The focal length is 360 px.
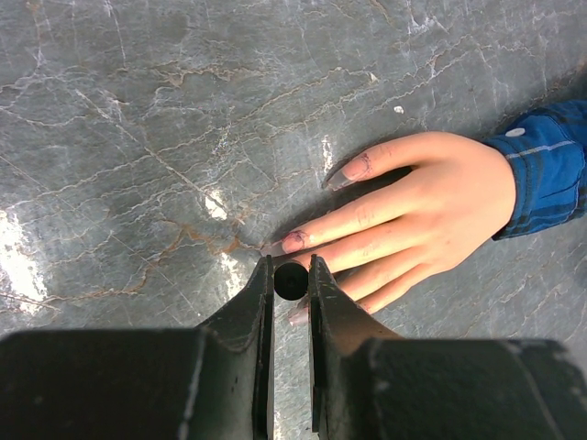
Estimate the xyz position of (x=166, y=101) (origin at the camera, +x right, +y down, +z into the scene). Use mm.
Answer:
(-59, -54, 160)

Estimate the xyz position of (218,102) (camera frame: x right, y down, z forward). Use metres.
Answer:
(-0.038, -0.057, 0.172)

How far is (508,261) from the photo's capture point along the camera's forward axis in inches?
12.22

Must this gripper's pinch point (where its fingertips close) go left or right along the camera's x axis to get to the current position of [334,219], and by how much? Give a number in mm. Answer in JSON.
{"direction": "right", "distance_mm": 20}

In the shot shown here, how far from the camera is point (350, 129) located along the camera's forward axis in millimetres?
211

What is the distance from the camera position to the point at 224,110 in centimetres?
17.3

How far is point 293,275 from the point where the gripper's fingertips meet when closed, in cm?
1.4

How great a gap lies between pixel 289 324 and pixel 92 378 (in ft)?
0.60

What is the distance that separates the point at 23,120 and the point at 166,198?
0.198ft

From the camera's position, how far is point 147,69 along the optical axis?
0.15 metres

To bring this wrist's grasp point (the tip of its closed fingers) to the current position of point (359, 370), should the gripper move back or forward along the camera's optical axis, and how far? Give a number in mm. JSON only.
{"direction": "back", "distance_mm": 107}

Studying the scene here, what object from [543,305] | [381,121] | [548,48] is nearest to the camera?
[381,121]

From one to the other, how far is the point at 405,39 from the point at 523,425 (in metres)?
0.24

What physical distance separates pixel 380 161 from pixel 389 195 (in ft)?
0.07

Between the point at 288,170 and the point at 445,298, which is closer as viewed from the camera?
the point at 288,170

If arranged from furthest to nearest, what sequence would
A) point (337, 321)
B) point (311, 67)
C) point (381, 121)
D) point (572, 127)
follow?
point (572, 127)
point (381, 121)
point (311, 67)
point (337, 321)

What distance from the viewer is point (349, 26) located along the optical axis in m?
0.20

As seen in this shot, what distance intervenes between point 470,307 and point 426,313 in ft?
0.17

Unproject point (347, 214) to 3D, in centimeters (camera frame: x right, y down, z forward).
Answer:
(2.6, -0.3, 19.3)

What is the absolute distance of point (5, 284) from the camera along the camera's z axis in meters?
0.14

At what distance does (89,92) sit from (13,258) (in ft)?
0.24

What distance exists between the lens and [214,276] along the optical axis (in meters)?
0.18

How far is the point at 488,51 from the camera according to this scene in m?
0.26

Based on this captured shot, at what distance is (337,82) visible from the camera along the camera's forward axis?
7.96 inches

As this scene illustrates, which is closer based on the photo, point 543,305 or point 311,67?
point 311,67

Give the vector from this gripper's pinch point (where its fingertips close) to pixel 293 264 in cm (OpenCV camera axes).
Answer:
(-0.1, 0.1, 1.4)

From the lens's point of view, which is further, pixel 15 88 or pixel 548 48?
pixel 548 48
